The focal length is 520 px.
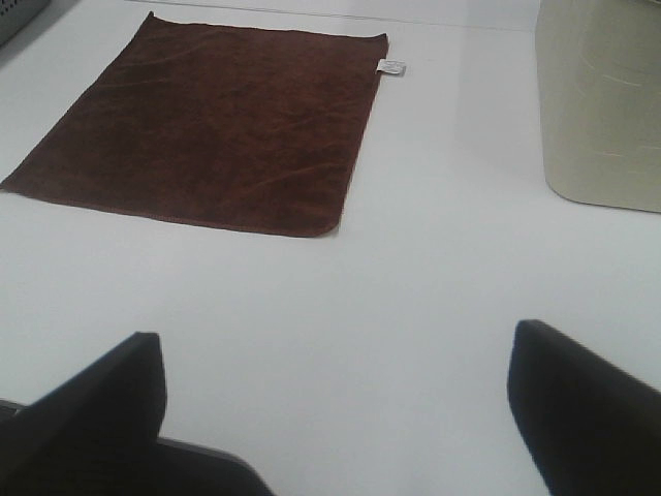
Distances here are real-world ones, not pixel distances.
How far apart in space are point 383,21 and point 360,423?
1.827 ft

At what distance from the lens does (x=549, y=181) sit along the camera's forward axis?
0.478 meters

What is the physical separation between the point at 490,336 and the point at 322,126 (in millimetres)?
279

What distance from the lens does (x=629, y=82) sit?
36.8 centimetres

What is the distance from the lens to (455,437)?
0.322 metres

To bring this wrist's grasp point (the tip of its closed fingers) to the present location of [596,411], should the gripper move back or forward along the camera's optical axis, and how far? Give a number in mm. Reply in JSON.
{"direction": "back", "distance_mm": 34}

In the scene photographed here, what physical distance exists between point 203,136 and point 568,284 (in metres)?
0.363

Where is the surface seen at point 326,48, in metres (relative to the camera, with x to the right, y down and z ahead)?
(-0.005, -0.229, 0.653)

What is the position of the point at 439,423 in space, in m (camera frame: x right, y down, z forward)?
(0.069, 0.121, 0.328)

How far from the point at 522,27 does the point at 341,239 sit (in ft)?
1.432

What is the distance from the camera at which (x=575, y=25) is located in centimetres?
40.5

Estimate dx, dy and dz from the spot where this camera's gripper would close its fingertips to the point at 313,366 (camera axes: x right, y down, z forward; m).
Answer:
(-0.012, 0.062, 0.235)

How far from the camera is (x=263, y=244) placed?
0.433 metres

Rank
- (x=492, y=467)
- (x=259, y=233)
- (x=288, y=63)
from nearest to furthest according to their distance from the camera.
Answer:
1. (x=492, y=467)
2. (x=259, y=233)
3. (x=288, y=63)

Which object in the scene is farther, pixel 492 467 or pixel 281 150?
pixel 281 150

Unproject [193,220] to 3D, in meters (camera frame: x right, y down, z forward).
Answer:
(-0.119, -0.008, 0.449)

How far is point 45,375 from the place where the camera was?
349 millimetres

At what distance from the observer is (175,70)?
1.990 feet

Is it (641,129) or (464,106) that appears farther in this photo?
(464,106)

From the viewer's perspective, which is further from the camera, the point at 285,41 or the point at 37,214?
the point at 285,41

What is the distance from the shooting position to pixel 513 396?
0.390ft

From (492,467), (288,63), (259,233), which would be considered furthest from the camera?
(288,63)

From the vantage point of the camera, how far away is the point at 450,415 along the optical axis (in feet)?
1.087

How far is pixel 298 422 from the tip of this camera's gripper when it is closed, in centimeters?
22.7

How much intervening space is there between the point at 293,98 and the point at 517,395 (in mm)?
503

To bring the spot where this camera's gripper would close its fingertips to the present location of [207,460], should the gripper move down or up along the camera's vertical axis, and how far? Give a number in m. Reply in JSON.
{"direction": "down", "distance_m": 0.102}

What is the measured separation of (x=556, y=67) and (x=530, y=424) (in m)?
0.440
